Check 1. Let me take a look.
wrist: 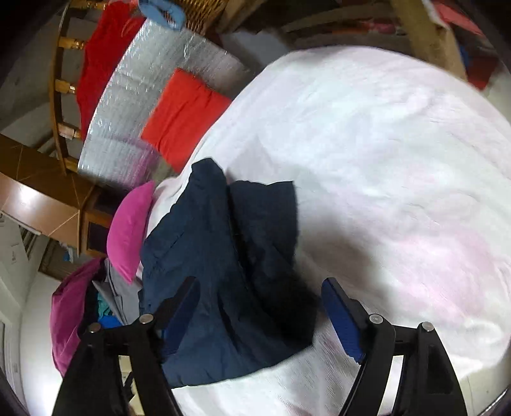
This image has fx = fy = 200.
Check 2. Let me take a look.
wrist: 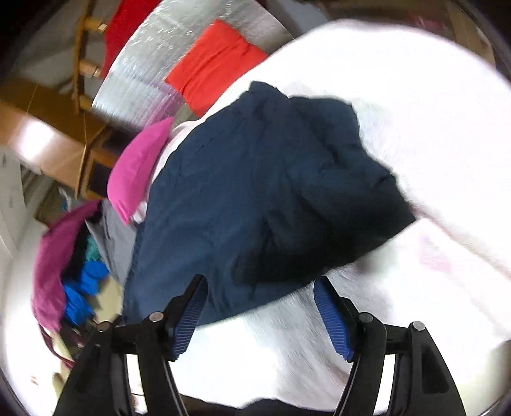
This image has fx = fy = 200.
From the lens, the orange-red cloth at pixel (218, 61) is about 56.6 centimetres away.
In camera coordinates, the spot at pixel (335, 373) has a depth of 9.9 centimetres.
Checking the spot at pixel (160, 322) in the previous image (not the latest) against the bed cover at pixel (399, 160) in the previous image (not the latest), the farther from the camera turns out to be the bed cover at pixel (399, 160) in the previous image (not the latest).
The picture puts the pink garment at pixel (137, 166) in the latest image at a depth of 53.8 centimetres.
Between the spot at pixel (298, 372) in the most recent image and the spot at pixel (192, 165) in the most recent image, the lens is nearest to the spot at pixel (298, 372) in the most recent image.
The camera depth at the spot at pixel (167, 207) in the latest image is 25.0 centimetres.
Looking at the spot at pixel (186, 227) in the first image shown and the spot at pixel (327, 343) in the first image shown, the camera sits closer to the spot at pixel (327, 343) in the first image shown.
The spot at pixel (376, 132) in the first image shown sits 16.7 centimetres from the camera.
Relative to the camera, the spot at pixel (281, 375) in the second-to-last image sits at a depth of 16.1 centimetres.
